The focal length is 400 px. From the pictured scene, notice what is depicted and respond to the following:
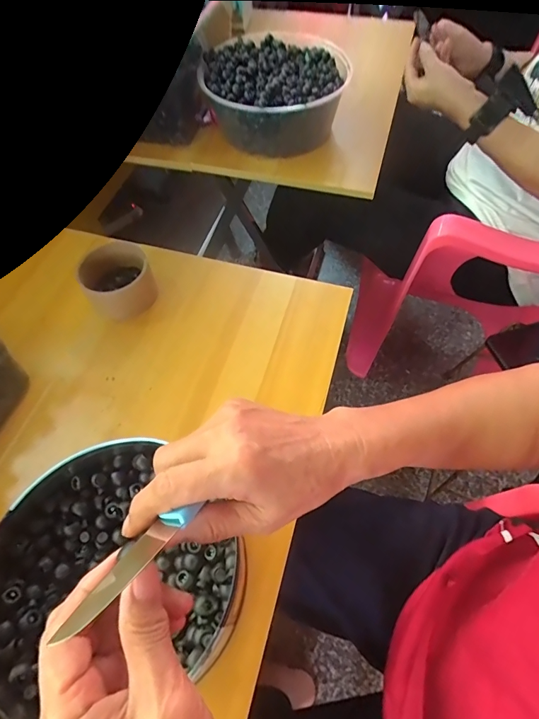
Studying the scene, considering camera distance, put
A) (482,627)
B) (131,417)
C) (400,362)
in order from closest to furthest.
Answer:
1. (482,627)
2. (131,417)
3. (400,362)

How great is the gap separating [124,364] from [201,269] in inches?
6.37

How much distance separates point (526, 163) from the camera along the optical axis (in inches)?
23.87

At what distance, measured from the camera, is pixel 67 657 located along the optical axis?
0.182m

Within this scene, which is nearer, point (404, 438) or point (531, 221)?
point (404, 438)

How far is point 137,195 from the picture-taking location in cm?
131.9

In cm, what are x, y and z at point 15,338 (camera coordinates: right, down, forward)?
(-29.5, -2.4, 46.0)

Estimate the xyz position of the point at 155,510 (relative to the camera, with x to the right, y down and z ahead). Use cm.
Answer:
(-6.4, 8.4, 22.1)

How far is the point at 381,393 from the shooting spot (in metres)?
1.009

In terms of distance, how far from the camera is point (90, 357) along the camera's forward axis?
460 millimetres

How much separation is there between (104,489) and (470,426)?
1.000 ft

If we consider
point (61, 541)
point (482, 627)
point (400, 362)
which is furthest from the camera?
point (400, 362)

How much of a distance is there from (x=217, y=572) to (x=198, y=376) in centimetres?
20.6

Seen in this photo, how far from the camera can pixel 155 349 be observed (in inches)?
18.50

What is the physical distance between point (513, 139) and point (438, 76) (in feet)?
0.477

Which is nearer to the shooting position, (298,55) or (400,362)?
(298,55)

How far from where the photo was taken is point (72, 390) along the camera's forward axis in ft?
1.443

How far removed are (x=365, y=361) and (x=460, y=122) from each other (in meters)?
0.539

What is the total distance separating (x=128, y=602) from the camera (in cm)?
19.9

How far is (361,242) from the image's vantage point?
2.595 ft

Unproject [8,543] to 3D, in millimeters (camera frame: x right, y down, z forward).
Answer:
(-216, 153, 329)

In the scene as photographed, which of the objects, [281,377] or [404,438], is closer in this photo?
[404,438]

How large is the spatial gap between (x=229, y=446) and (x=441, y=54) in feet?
2.340
